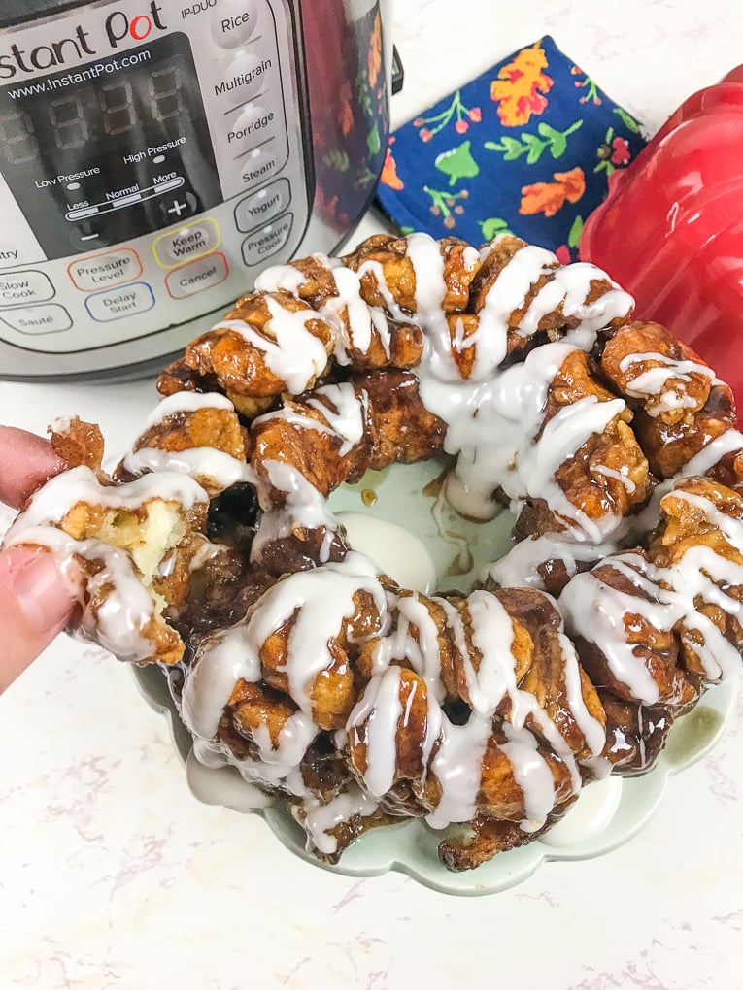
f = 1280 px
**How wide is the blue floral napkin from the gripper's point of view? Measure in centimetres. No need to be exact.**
11

